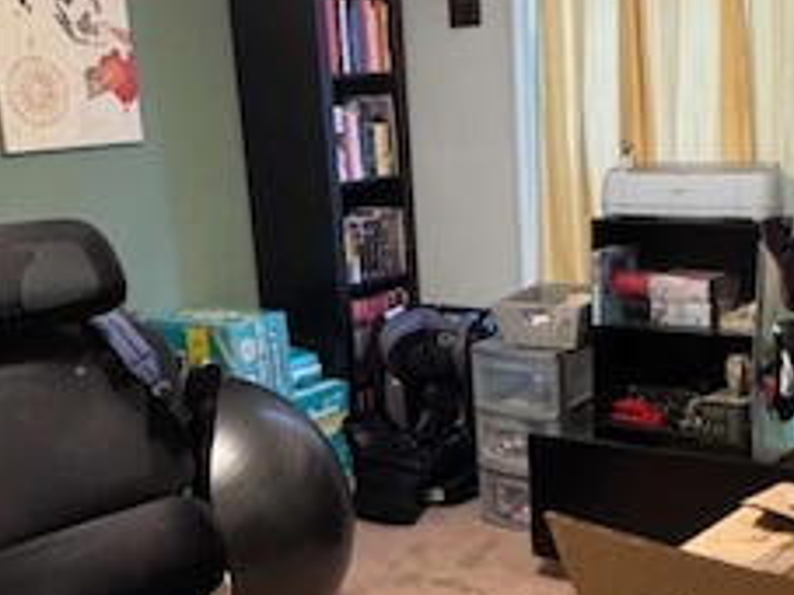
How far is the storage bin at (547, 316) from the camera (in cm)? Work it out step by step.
Edge pixels: (491, 317), (589, 317)
True size ≈ 30.3 cm
Apparent size = 589 - 491 = 98 px
Focal length ≈ 1160 px
Distance = focal length · true size / apparent size = 1160 · 30.3 / 98 = 358.7 cm
